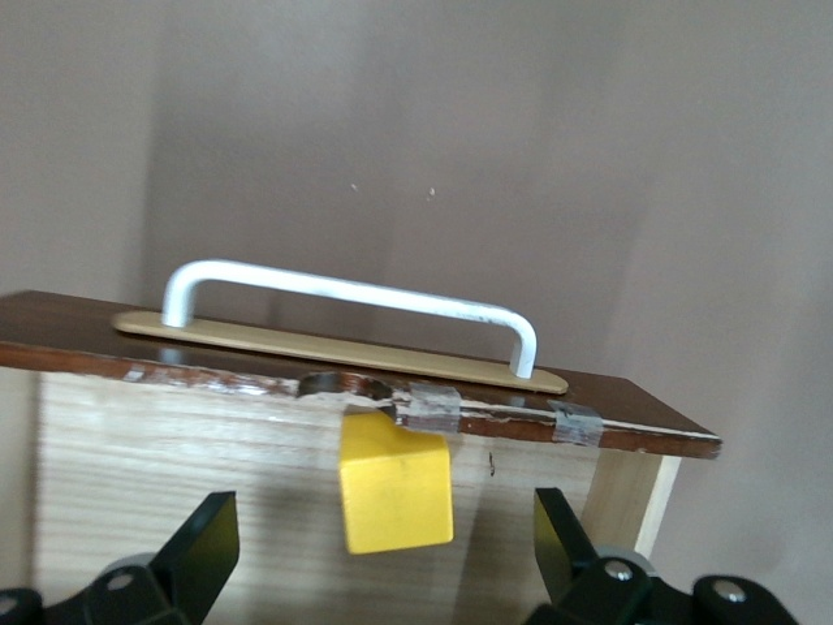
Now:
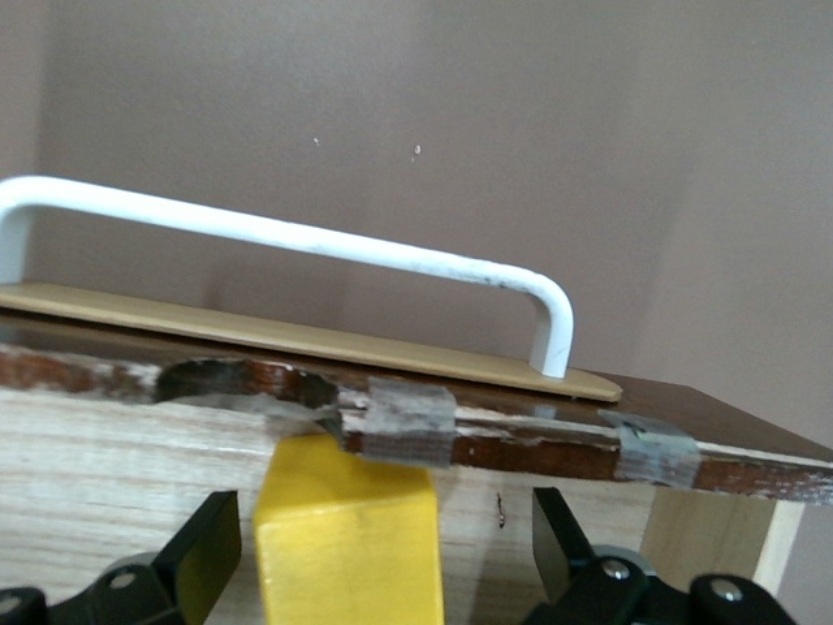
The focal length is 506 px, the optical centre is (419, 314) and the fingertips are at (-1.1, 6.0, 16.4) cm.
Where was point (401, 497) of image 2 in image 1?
[427, 452]
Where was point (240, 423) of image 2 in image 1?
[316, 406]
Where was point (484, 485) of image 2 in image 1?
[480, 446]
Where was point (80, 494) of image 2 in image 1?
[213, 452]
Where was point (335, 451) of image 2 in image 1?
[383, 424]
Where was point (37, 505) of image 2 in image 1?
[186, 459]
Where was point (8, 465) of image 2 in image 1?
[169, 432]
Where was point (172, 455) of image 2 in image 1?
[272, 426]
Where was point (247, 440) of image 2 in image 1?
[321, 417]
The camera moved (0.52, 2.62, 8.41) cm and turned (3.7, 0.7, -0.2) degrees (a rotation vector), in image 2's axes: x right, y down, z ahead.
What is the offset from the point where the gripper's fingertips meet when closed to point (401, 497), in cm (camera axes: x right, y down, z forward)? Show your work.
Same point in image 1: (427, 452)
Lens distortion: small
Without the rotation = (427, 452) rotated by (-3.7, -0.7, 0.2) degrees = (420, 488)
Disparity in x = 420 - 401 = 19 px
Pixels from centre = 420 - 419 = 1 px
Depth = (focal length × move right - pixels from centre × move ahead) / disparity = (506 × 0.52 - 1 × 8.41) / 19 = (263.12 - 8.41) / 19 = 254.71 / 19 = 13.4 cm
Right of the camera = (x - centre x) × depth / focal length = (401 - 419) × 13.4 / 506 = -0.5 cm
Down from the camera = (y - centre y) × depth / focal length = (497 - 314) × 13.4 / 506 = 4.8 cm
From the fingertips = (right, down, depth) - fingertips = (-0.5, 4.8, 13.4) - (-1.1, 6.0, 16.4) = (0.6, -1.2, -3.0) cm
Would closing now pinch that exact spot? maybe
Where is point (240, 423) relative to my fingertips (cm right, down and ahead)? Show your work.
Same point in image 1: (316, 406)
Lens distortion: small
Without the rotation = (316, 406) rotated by (-3.7, -0.7, 0.2) degrees = (308, 440)
Disparity in x = 308 - 240 = 68 px
Pixels from centre = 308 - 419 = -111 px
Depth = (focal length × move right - pixels from centre × move ahead) / disparity = (506 × 0.52 - (-111) × 8.41) / 68 = (263.12 - (-933.51)) / 68 = 1196.63 / 68 = 17.6 cm
Right of the camera = (x - centre x) × depth / focal length = (240 - 419) × 17.6 / 506 = -6.2 cm
Down from the camera = (y - centre y) × depth / focal length = (423 - 314) × 17.6 / 506 = 3.8 cm
From the fingertips = (right, down, depth) - fingertips = (-6.2, 3.8, 17.6) - (-1.1, 6.0, 16.4) = (-5.1, -2.2, 1.2) cm
Would closing now pinch that exact spot? no
